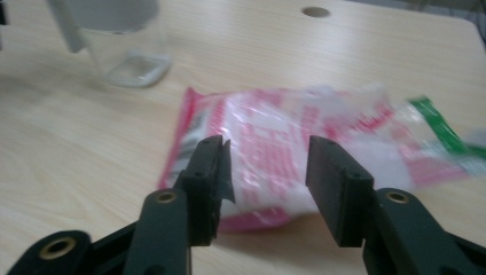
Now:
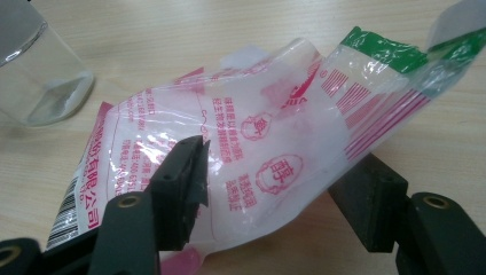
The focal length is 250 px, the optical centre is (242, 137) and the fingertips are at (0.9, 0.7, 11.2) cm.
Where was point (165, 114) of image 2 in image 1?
[267, 109]
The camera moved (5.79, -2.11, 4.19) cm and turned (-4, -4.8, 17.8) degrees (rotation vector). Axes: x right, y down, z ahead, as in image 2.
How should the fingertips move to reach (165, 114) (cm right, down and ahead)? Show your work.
Same point in image 1: (267, 109)
Lens distortion: small
Without the rotation = (267, 109) rotated by (4, 4.8, -17.8) degrees = (276, 81)
Disparity in x = 276 - 165 = 111 px
Pixels from centre = 276 - 242 = 34 px
Depth = (focal length * move right - pixels from centre * move ahead) / disparity = (250 * 5.79 - 34 * 4.19) / 111 = (1447.5 - 142.46) / 111 = 1305.04 / 111 = 11.8 cm
Right of the camera = (x - centre x) * depth / focal length = (165 - 242) * 11.8 / 250 = -3.6 cm
Down from the camera = (y - centre y) * depth / focal length = (114 - 137) * 11.8 / 250 = -1.1 cm
Offset = (right, down, depth) - fingertips = (-3.6, -1.1, 11.8) - (0.9, 0.7, 11.2) = (-4.5, -1.8, 0.6) cm
Between the fingers? maybe
